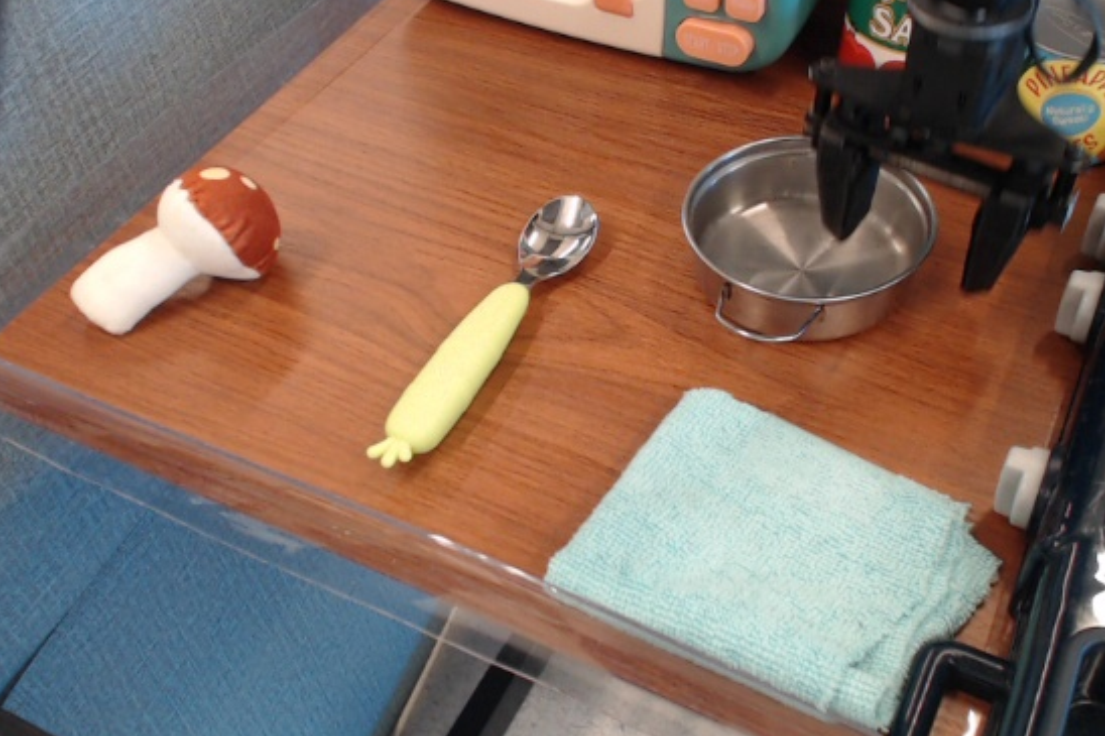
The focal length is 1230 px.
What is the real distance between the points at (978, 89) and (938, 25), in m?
0.03
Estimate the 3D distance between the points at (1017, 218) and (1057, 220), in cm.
1.5
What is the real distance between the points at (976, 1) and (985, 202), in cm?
7.6
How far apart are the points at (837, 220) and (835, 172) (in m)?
0.02
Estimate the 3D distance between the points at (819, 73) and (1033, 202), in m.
0.09
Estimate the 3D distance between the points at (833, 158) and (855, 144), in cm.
1.1
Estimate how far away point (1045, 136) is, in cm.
41.7
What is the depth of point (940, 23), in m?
0.38
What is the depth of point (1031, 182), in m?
0.42
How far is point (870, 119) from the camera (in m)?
0.45
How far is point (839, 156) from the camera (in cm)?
44.8
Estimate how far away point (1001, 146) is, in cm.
41.4
